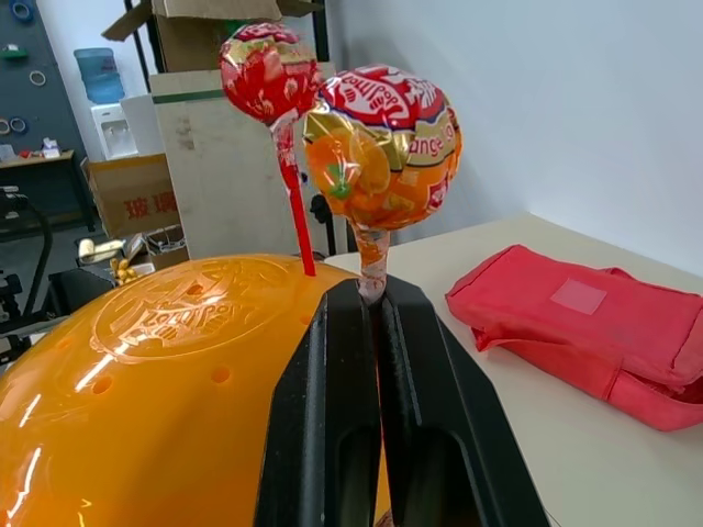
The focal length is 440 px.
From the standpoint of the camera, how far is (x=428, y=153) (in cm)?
7.5

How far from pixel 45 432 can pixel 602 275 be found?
569mm

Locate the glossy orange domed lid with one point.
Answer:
(166, 384)

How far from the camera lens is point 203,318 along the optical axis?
0.131m

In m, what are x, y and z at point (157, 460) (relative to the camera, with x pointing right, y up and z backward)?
(-0.045, -0.047, -0.102)

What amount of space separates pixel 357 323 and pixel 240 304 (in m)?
0.072

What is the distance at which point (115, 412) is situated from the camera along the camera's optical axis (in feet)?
0.354

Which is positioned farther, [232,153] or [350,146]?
[232,153]

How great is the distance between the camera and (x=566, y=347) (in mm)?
389

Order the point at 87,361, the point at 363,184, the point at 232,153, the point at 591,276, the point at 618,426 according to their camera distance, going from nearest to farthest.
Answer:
the point at 363,184, the point at 87,361, the point at 618,426, the point at 591,276, the point at 232,153

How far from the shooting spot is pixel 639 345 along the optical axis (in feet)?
1.249

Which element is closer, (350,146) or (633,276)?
(350,146)

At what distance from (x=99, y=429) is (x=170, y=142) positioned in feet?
2.809

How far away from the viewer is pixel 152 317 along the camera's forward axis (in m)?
0.130

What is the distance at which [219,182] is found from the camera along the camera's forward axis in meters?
0.918

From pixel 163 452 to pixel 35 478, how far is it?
0.029 metres

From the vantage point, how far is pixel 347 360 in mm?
66

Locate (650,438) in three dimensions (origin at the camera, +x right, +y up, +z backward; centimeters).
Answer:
(23.9, -13.8, -33.7)

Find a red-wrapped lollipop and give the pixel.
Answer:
(266,71)
